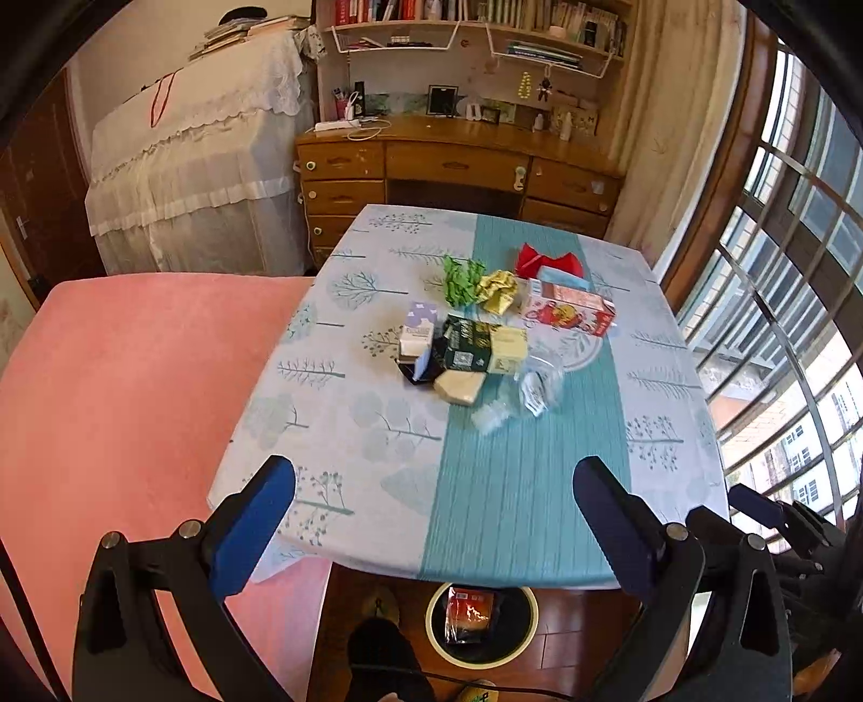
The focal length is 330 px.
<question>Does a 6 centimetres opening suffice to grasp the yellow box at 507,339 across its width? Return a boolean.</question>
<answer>True</answer>
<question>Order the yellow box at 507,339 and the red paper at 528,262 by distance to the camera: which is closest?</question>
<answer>It's the yellow box.</answer>
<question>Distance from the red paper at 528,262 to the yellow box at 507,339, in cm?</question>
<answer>Estimated: 22.6 centimetres.</answer>
